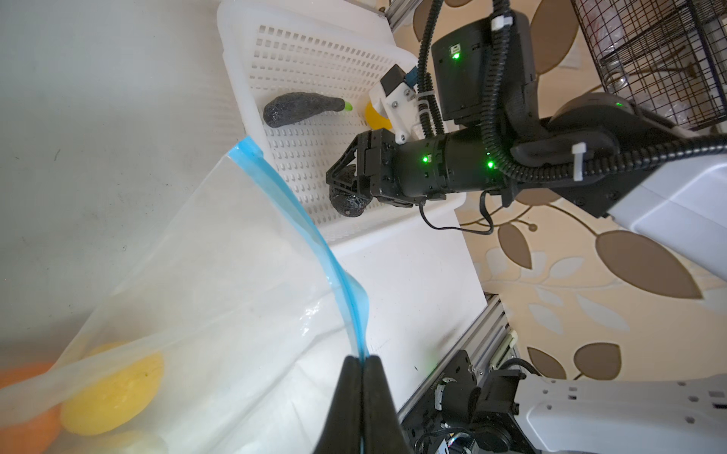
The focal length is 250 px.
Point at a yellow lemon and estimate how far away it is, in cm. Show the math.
Location: (114, 399)
Endpoints: (104, 377), (128, 420)
Span in the image = √((128 - 104)² + (420 - 377)²) = 49 px
Actual span ≈ 3.3 cm
Depth = focal length × actual span / span in the image = 250 × 3.3 / 49 = 16.8 cm
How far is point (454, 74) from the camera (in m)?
0.199
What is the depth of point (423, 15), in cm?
62.5
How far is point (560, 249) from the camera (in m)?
0.535
